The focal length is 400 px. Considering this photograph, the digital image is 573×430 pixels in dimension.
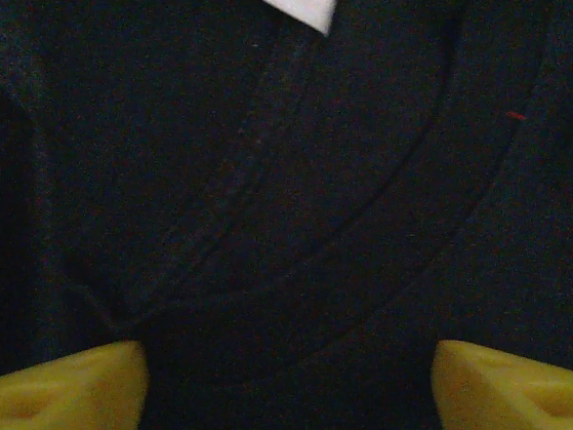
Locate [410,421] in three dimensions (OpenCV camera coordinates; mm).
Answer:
(32, 53, 104)

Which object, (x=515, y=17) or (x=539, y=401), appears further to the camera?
(x=515, y=17)

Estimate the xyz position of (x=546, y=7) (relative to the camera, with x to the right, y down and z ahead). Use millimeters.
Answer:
(64, -51, 97)

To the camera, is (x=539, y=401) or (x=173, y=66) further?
(x=173, y=66)

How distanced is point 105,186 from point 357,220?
6.2 centimetres

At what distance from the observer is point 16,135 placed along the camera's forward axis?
9.3cm

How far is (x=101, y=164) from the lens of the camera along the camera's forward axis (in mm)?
97

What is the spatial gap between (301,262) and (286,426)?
0.044 metres

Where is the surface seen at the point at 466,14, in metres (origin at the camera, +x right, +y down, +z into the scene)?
(0.045, -0.050, 0.098)

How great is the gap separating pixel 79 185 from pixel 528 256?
0.369 ft

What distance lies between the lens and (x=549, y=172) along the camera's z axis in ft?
0.328

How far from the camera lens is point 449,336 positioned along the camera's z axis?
0.330 feet

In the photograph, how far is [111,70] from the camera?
96 mm

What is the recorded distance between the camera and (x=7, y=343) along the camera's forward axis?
97mm

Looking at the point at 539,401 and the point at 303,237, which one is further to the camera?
the point at 303,237

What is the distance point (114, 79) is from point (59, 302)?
0.180ft

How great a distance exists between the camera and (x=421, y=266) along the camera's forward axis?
100mm

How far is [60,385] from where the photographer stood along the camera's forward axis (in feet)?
0.227

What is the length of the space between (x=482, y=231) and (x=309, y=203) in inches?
1.71

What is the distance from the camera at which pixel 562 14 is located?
9.7 cm
